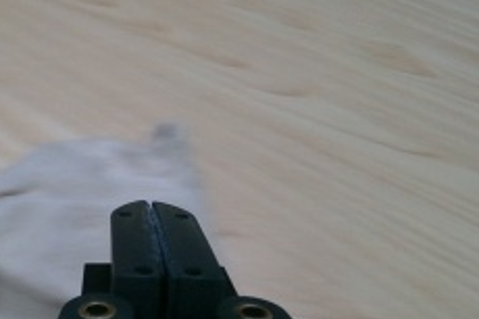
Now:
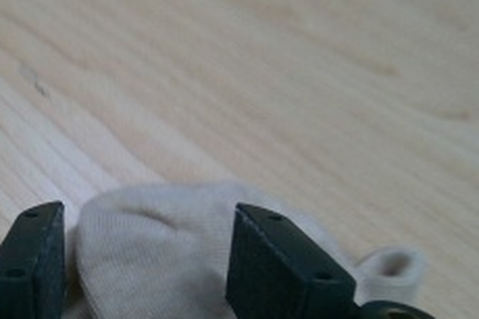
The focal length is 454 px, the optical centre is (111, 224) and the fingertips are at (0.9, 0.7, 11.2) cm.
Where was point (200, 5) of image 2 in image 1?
[86, 28]
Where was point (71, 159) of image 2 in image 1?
out of view
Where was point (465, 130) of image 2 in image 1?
[302, 103]
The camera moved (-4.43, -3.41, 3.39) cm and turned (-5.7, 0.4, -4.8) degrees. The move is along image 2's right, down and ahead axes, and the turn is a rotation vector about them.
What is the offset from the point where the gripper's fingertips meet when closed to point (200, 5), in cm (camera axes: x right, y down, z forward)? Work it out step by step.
Same point in image 1: (86, 28)
Lens distortion: small
Without the rotation = (86, 28) rotated by (5.7, -0.4, 4.8) degrees = (101, -30)
Parallax in x = 101 − 200 = -99 px
Pixels from centre = 101 − 111 = -10 px
Depth = (focal length × move right − pixels from centre × move ahead) ÷ parallax = (454 × (-4.43) − (-10) × 3.39) ÷ (-99) = (-2011.22 − (-33.9)) ÷ (-99) = -1977.32 ÷ (-99) = 20.0 cm
Right of the camera = (x − centre x) × depth ÷ focal length = (200 − 111) × 20.0 ÷ 454 = 3.9 cm
Down from the camera = (y − centre y) × depth ÷ focal length = (5 − 224) × 20.0 ÷ 454 = -9.6 cm
Offset = (right, down, depth) − fingertips = (3.9, -9.6, 20.0) − (0.9, 0.7, 11.2) = (3.0, -10.3, 8.8) cm
Would the fingertips close on that exact spot? no
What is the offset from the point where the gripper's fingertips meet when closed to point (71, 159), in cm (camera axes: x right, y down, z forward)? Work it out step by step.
Same point in image 1: out of view, so can't triangulate
Estimated depth ≈ 14.9 cm
Right of the camera = (x − centre x) × depth ÷ focal length = (71 − 111) × 14.9 ÷ 454 = -1.3 cm
Down from the camera = (y − centre y) × depth ÷ focal length = (159 − 224) × 14.9 ÷ 454 = -2.1 cm
Offset = (right, down, depth) − fingertips = (-1.3, -2.1, 14.9) − (0.9, 0.7, 11.2) = (-2.2, -2.8, 3.7) cm
Would the fingertips close on that exact spot? no
